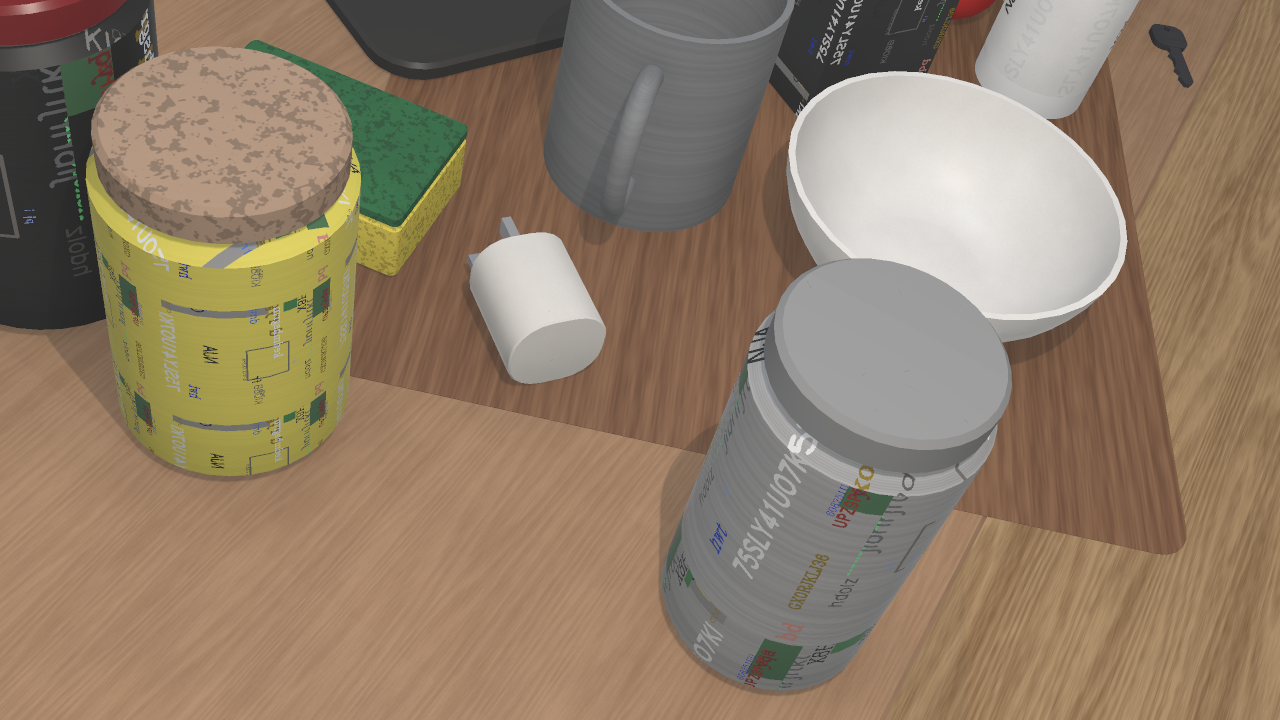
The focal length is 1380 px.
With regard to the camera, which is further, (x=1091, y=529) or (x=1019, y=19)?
(x=1019, y=19)

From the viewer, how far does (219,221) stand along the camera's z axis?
394 millimetres

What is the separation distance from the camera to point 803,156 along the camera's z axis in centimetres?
61.5

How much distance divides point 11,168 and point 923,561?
1.156 feet

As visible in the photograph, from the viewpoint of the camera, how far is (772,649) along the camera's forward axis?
0.454 meters

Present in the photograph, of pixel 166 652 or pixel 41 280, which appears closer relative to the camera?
pixel 166 652

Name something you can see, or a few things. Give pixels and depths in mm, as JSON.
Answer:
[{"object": "bowl", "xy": [956, 195], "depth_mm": 655}, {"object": "jar", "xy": [832, 469], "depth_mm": 383}]

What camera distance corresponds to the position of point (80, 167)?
18.09 inches

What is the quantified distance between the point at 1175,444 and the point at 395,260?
140.7 centimetres

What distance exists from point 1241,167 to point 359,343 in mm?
1921

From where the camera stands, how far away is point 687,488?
529mm

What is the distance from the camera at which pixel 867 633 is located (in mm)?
466

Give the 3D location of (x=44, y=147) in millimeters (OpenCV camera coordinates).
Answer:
(-193, -69, 446)

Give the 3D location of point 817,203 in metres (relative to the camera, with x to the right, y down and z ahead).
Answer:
(0.080, -0.071, 0.625)

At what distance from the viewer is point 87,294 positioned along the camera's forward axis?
504mm

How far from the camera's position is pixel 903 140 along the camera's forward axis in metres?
0.653

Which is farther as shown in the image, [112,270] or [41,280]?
[41,280]
